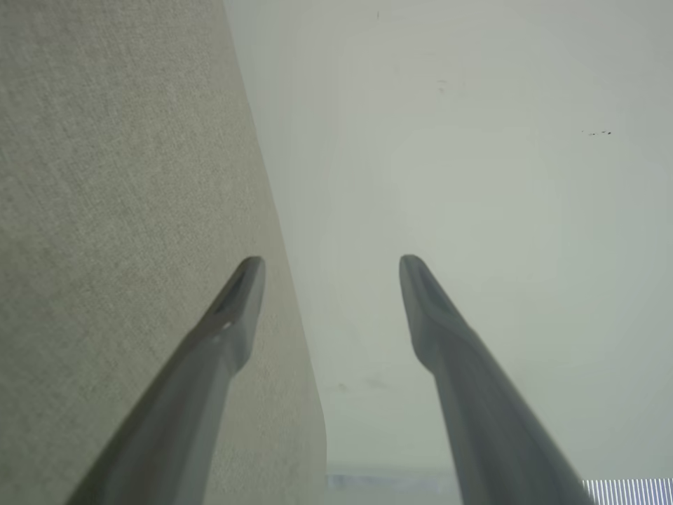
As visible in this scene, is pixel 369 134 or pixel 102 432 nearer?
pixel 102 432

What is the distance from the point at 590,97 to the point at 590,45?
0.250 feet

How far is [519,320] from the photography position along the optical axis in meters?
0.768

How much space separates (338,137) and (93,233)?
0.474 m

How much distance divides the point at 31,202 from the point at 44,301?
40 millimetres

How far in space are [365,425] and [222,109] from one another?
102.9 centimetres

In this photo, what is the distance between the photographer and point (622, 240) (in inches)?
24.91

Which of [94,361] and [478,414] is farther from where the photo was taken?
[94,361]

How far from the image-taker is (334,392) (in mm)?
984

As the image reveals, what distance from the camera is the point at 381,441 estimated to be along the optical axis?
1.110 metres

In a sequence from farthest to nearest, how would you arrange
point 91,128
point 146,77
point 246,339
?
1. point 146,77
2. point 91,128
3. point 246,339

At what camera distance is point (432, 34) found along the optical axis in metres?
0.481

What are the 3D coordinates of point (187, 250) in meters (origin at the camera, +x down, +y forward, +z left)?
(-0.002, 0.228, 0.098)

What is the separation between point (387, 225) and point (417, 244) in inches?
2.91

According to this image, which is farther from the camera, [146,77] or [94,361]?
[146,77]

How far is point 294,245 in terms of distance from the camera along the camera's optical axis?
71.3cm

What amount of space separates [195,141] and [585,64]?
1.841 ft

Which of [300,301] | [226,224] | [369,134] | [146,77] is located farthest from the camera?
[300,301]

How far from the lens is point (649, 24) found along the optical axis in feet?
1.444

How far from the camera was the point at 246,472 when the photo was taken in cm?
29.6

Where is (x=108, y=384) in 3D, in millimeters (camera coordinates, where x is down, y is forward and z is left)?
(63, 165, 109)

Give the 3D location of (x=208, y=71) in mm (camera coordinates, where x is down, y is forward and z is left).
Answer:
(-144, 269, 102)

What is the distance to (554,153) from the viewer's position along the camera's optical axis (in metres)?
0.557
